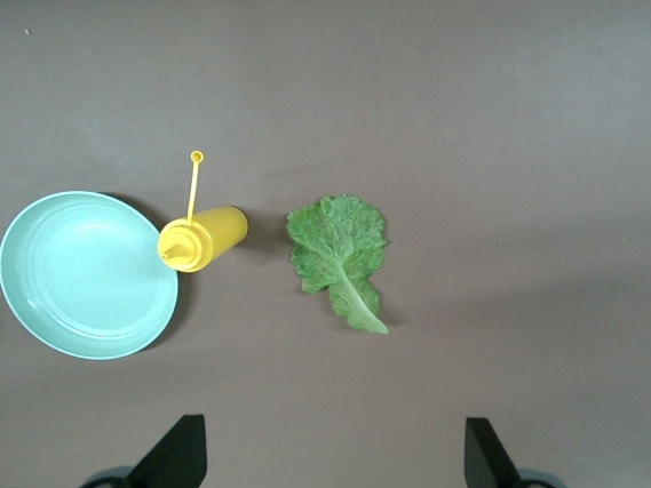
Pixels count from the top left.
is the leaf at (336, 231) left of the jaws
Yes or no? Yes.
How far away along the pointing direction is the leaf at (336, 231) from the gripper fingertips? Around 35.7cm.
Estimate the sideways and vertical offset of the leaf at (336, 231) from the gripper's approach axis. 2.3cm left; 6.0cm up.
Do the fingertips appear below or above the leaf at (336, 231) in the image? Below.
